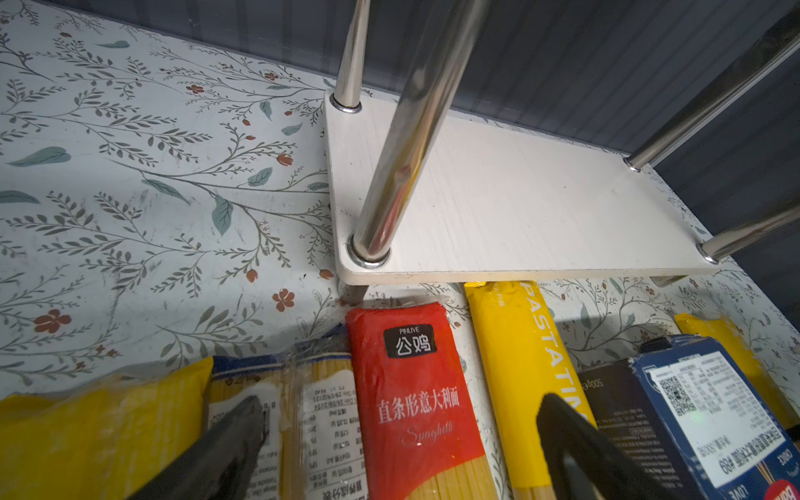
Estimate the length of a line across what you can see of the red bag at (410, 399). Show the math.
Physical span ≈ 8.0 cm
Edges: (358, 406), (468, 392)
Span in pixels = √((468 - 358)² + (406 - 392)²) = 111 px
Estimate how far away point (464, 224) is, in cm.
24.0
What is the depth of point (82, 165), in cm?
22.2
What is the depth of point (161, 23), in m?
0.366
